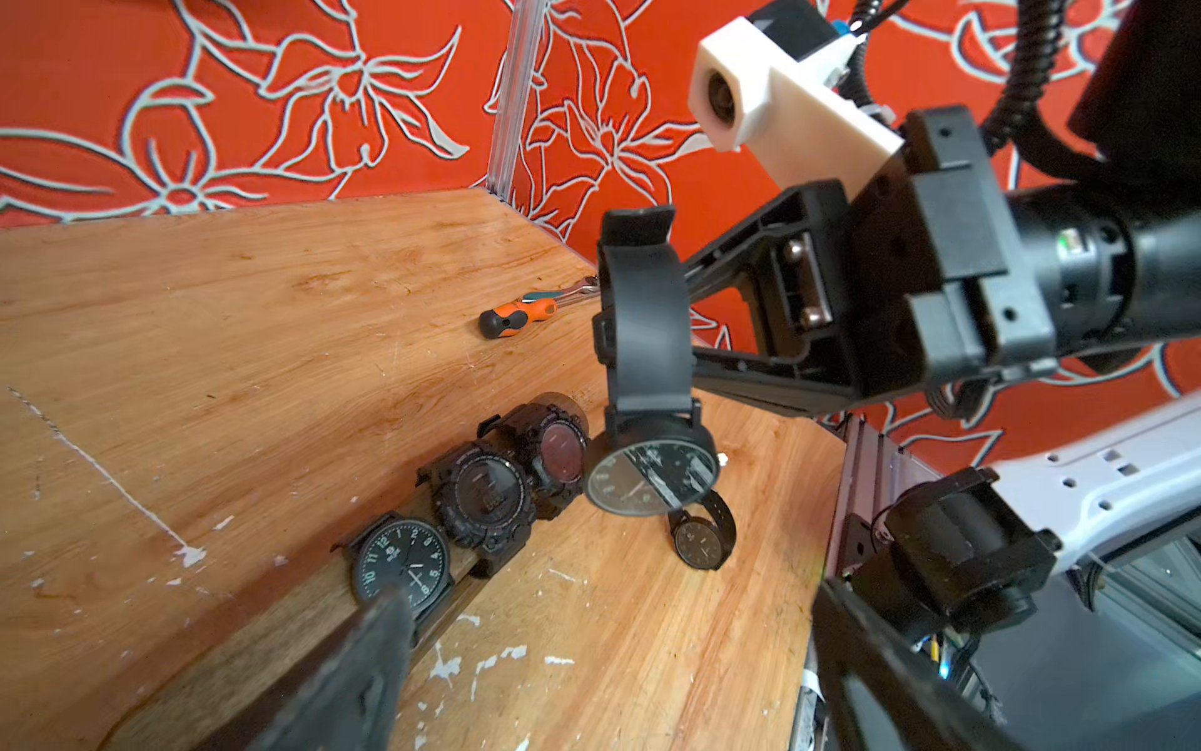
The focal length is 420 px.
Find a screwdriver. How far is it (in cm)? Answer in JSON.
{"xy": [535, 306], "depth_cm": 56.3}
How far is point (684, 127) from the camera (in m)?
0.599
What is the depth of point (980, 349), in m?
0.125
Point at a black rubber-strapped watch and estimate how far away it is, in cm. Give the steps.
Pixel: (702, 538)
Endpoints: (676, 550), (733, 519)
Apparent size = sqrt((733 - 676)^2 + (550 - 519)^2) = 65 px
Physical size ≈ 5.8 cm
Distance from the camera = focal length * physical size / apparent size = 420 * 5.8 / 65 = 37.5 cm
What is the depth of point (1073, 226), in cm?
14.6
